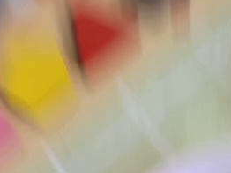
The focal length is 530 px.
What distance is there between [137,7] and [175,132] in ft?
0.218

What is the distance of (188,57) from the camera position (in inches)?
10.68

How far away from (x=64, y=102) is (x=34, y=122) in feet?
0.059

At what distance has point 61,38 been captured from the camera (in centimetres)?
26.8

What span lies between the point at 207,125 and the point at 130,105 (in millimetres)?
39

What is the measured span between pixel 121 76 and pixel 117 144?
1.34 inches

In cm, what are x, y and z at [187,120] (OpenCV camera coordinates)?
(3.6, 1.7, 26.6)

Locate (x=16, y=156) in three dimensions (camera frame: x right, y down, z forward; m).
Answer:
(-0.049, 0.035, 0.264)

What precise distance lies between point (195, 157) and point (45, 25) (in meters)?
0.099

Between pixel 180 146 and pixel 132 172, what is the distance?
27mm

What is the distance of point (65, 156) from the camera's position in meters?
0.265

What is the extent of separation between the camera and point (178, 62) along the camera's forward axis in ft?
0.888

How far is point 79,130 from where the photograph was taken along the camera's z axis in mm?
267

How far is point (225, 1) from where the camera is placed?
0.908ft

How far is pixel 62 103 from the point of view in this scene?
26.6 centimetres

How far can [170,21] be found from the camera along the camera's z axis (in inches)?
10.78

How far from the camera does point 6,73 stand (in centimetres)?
26.2

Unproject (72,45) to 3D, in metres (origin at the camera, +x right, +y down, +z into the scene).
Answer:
(-0.021, -0.021, 0.268)
